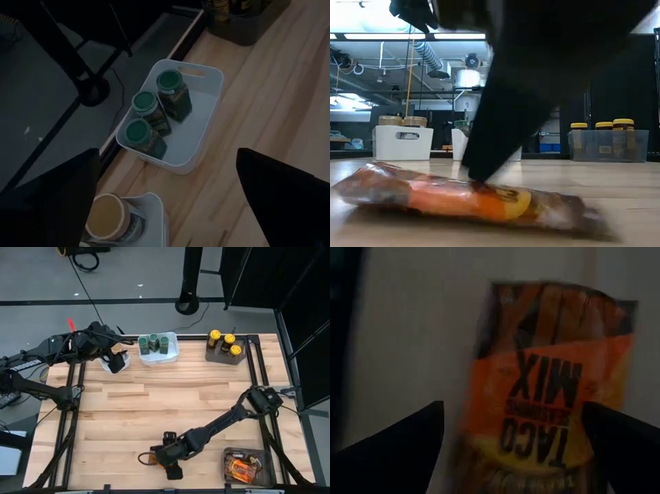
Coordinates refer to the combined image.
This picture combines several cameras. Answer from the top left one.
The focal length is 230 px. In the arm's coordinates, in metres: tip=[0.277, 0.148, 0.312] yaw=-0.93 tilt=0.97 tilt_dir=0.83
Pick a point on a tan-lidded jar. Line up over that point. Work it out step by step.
Tan-lidded jar: pixel (109, 218)
Where the gripper would land: (210, 241)
Gap right in the picture ≈ -0.119 m
Gap up in the picture ≈ 0.019 m
Picture right, in the arm's axes = (cos(yaw), sin(yaw)) = (cos(-0.93), sin(-0.93)) = (0.598, -0.802)
Picture up, in the arm's axes = (-sin(yaw), cos(yaw)) = (0.802, 0.598)
Move = gap right × picture right + gap up × picture up = -0.119 × (0.598, -0.802) + 0.019 × (0.802, 0.598) = (-0.056, 0.107) m
New position = tip + move = (0.277, 0.148) + (-0.056, 0.107) = (0.221, 0.255) m
Length of the move = √((-0.056)² + 0.107²) = 0.121 m
Lined up before the move (within 0.02 m)? 0.121 ≥ 0.02, so no
